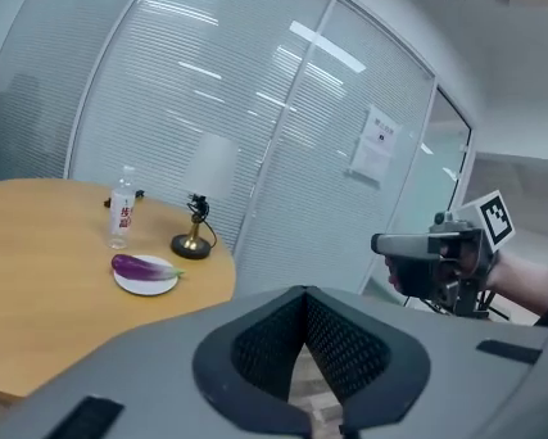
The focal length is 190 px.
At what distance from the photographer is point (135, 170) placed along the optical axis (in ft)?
3.00

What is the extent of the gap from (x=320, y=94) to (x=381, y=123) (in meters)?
0.50

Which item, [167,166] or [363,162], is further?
[363,162]

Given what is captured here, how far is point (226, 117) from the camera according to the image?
92.7 centimetres

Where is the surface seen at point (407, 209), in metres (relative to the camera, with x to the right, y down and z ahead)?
(1.144, -0.056, 1.446)

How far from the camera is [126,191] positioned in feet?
1.52

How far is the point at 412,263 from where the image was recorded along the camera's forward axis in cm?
20.5

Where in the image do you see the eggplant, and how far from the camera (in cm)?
(144, 266), 42.6 cm

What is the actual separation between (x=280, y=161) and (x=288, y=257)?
62.1 cm

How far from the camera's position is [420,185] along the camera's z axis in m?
1.40

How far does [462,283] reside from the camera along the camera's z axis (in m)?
0.17

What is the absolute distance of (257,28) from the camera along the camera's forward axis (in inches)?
30.55

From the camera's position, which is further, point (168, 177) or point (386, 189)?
point (386, 189)

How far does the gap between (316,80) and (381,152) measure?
26.17 inches

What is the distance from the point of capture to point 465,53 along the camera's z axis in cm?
97.2

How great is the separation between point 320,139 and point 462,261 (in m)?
1.05

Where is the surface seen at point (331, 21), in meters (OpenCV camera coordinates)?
(0.323, -1.235, 0.810)

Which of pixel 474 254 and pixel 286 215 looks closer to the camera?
pixel 474 254
